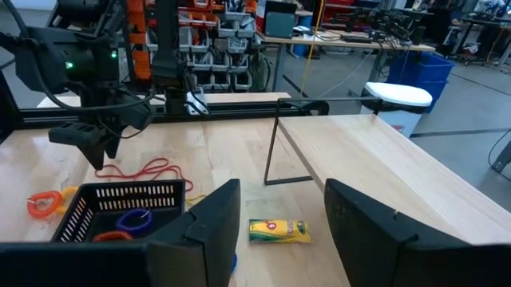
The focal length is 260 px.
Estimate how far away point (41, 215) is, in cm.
39.3
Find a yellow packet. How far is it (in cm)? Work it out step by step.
Pixel: (268, 230)
Opposite edges: (249, 230), (309, 231)
Size in pixels = sqrt((309 - 249)**2 + (231 - 230)**2) = 60 px
Actual size ~ 9.6 cm
Distance = focal length * actual size / size in pixels = 260 * 9.6 / 60 = 41.6 cm
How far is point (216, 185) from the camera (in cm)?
49.7
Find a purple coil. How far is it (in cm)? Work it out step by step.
Pixel: (139, 212)
Opposite edges: (116, 222), (152, 222)
Size in pixels = 152 - 116 = 36 px
Actual size ~ 5.2 cm
Distance = focal length * actual size / size in pixels = 260 * 5.2 / 36 = 37.6 cm
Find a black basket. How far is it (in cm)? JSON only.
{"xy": [104, 200], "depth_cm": 40.8}
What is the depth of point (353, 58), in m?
4.309
